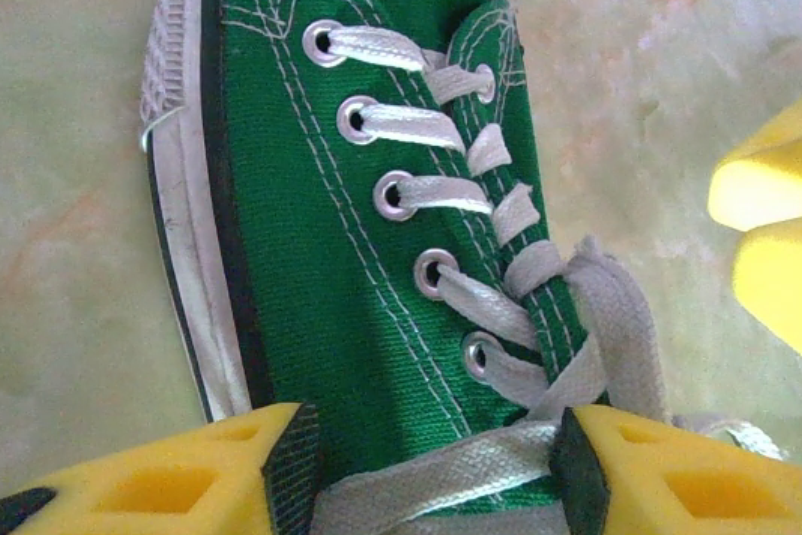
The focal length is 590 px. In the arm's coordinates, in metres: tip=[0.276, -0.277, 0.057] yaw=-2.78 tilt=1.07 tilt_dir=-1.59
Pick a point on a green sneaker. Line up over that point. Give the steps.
Green sneaker: pixel (364, 265)
Going straight down, the gripper lands at: (417, 400)
Error right in the image ≈ -0.010 m
Error up in the image ≈ 0.023 m
Image right, in the arm's axes = (cos(yaw), sin(yaw)) = (cos(-2.78), sin(-2.78)) = (-0.935, -0.354)
Image up, in the arm's axes = (-sin(yaw), cos(yaw)) = (0.354, -0.935)
Move = error right × image right + error up × image up = -0.010 × (-0.935, -0.354) + 0.023 × (0.354, -0.935) = (0.017, -0.018) m
New position = tip + move = (0.276, -0.277) + (0.017, -0.018) = (0.293, -0.295) m
Distance to move = √(0.017² + (-0.018)²) = 0.025 m
Lined up before moving (within 0.02 m)? 0.025 ≥ 0.02, so no
